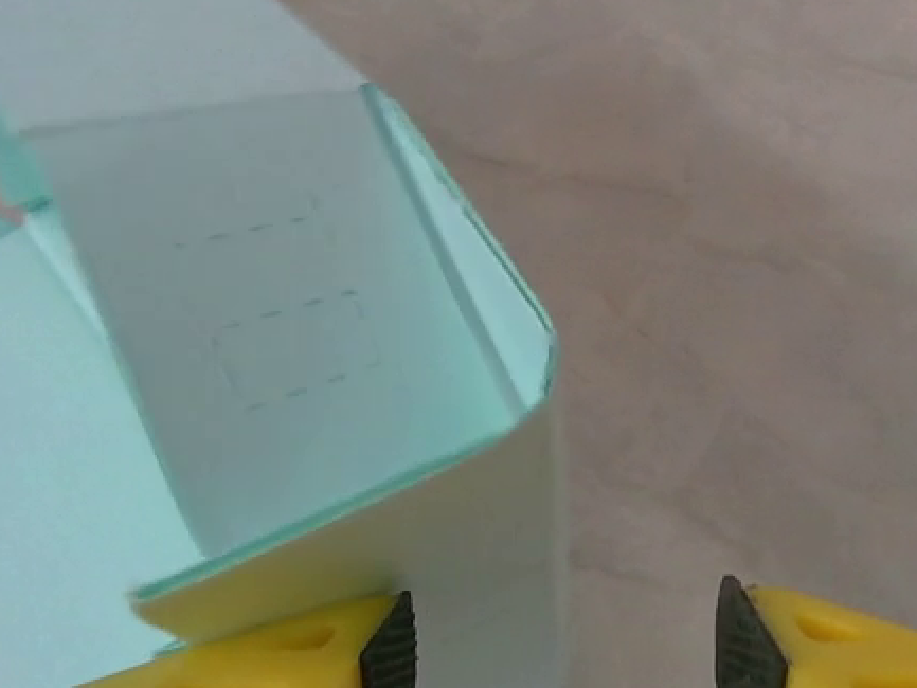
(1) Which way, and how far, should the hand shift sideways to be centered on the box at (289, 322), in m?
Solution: left: 0.030 m
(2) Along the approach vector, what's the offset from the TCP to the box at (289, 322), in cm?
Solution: about 1.2 cm
